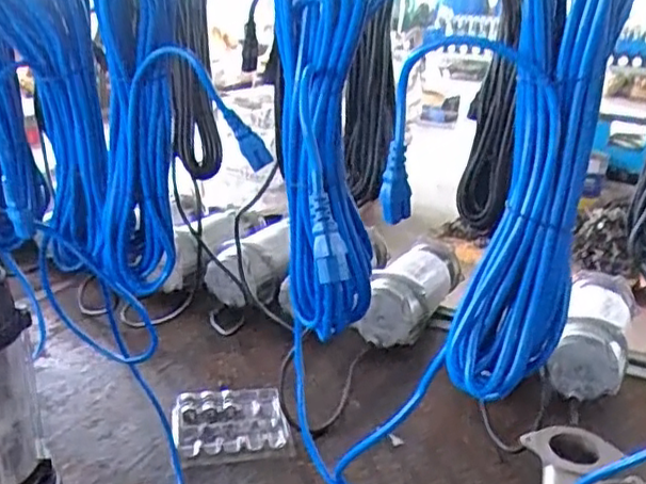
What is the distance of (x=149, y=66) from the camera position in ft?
2.195

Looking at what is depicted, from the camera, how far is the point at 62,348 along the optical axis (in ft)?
4.068

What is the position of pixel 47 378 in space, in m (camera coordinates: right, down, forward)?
(-0.462, 0.230, 1.128)

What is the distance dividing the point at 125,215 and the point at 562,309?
0.491 metres

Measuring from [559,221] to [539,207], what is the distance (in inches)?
0.72

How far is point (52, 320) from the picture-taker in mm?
1254

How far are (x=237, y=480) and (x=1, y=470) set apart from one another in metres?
0.309

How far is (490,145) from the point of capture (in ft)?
2.710

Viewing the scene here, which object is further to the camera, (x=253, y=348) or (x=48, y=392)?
(x=253, y=348)

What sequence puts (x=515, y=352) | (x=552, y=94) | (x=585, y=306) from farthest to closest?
(x=585, y=306) > (x=515, y=352) > (x=552, y=94)

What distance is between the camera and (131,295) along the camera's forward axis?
2.649 ft

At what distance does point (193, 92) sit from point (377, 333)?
0.559 m

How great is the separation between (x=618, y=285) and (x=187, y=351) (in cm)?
83.0

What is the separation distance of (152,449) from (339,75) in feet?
2.117

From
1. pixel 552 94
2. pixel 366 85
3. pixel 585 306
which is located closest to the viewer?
pixel 552 94

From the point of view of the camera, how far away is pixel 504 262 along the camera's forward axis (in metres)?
0.509

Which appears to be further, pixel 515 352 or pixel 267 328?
pixel 267 328

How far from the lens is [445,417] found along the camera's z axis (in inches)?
41.04

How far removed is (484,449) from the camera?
976 millimetres

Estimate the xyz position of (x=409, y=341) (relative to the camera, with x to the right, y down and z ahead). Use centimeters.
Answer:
(15.5, 17.8, 120.3)

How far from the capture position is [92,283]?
124.7cm

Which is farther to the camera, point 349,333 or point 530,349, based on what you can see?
point 349,333

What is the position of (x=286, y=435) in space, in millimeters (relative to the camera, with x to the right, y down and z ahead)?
(-54, 286, 994)
